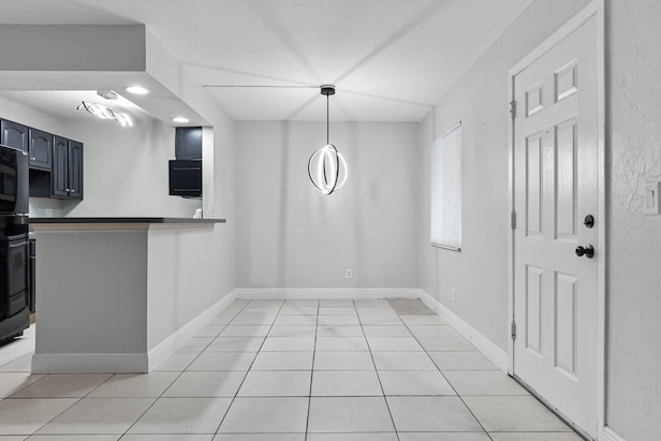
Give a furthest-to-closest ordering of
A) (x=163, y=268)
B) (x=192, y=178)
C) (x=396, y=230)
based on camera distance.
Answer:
(x=396, y=230), (x=192, y=178), (x=163, y=268)

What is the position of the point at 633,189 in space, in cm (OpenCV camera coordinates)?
(124, -13, 167)

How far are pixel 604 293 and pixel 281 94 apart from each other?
141 inches

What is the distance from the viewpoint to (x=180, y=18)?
2773 mm

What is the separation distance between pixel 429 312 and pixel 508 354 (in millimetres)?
1961

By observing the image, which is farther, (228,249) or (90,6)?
(228,249)

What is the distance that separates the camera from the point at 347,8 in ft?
8.65

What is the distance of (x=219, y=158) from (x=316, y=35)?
2.25m

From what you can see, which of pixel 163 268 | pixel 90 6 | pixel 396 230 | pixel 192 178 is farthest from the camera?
pixel 396 230

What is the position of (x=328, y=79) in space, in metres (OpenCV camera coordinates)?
(-0.02, -1.38, 3.97)

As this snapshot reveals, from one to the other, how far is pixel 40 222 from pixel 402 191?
13.8 feet

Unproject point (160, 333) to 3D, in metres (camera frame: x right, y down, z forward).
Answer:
(-1.30, 0.86, 3.09)

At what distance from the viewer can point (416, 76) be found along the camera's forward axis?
388 centimetres

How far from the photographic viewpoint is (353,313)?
471cm

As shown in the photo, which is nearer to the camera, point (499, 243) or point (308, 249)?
point (499, 243)

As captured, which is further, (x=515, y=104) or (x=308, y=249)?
(x=308, y=249)

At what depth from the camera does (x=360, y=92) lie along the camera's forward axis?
4.38 meters

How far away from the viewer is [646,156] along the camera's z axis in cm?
160

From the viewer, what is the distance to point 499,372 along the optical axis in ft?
9.33

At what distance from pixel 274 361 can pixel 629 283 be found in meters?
2.32

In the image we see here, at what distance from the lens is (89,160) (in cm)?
565

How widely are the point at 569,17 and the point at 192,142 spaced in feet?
12.8

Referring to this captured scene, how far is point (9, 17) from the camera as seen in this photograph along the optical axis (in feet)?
8.97
